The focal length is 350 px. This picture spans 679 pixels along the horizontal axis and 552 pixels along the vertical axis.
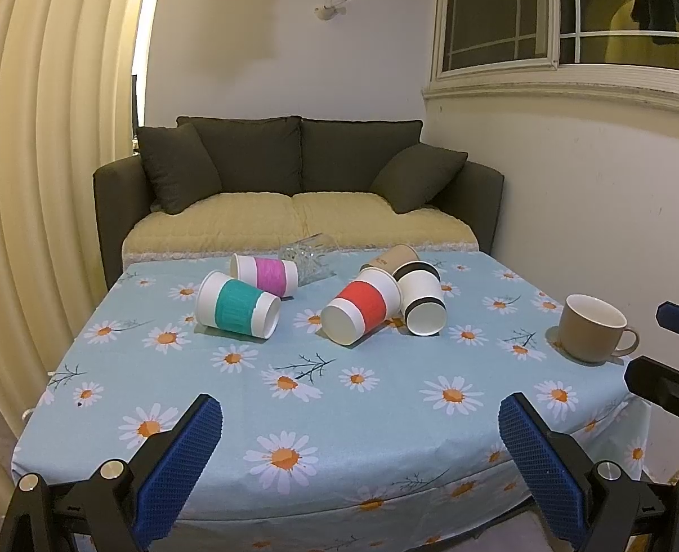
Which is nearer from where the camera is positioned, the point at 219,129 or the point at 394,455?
the point at 394,455

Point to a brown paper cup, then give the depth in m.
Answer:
(389, 259), 0.539 m

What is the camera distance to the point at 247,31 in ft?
4.185

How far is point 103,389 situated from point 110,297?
24.1cm

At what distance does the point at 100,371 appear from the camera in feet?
1.068

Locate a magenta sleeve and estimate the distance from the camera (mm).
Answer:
[264, 274], 475 mm

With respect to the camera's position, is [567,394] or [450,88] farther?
[450,88]

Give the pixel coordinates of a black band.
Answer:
[421, 299]

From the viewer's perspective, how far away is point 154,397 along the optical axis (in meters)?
0.304

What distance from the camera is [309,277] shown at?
564 millimetres

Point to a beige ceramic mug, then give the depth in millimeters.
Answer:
(595, 330), 352 millimeters

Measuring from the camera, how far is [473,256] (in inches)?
29.74

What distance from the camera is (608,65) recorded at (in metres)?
0.579

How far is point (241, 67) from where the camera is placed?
1.342 metres

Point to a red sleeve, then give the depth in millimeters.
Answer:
(361,306), 401 millimeters

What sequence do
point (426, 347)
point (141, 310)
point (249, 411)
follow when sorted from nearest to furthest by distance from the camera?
1. point (249, 411)
2. point (426, 347)
3. point (141, 310)

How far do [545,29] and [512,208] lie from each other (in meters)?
0.648

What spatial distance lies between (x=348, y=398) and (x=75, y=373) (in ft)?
1.066

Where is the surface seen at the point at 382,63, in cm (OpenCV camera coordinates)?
(18.6, -103.3, 145.2)

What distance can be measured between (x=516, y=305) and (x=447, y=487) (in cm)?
35.8

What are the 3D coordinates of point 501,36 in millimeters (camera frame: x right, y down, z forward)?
(578, -913, 973)

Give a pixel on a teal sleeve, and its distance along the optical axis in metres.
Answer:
(237,307), 0.393 metres

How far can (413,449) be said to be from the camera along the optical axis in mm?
269
